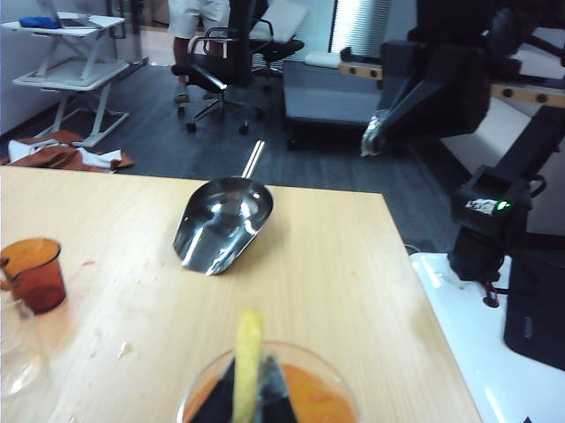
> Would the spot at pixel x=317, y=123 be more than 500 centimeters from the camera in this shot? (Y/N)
N
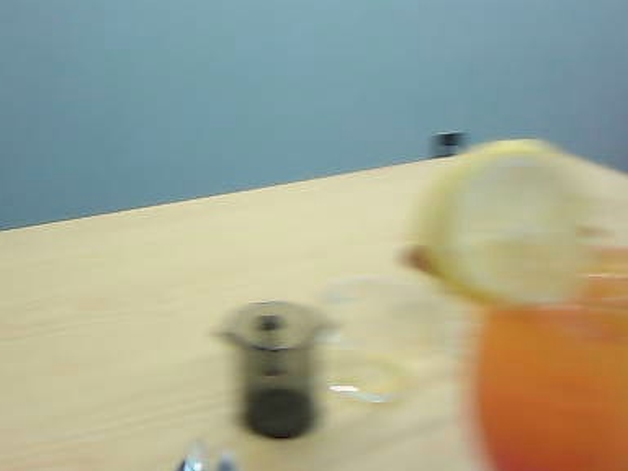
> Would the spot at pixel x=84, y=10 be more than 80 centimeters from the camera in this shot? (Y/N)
Y
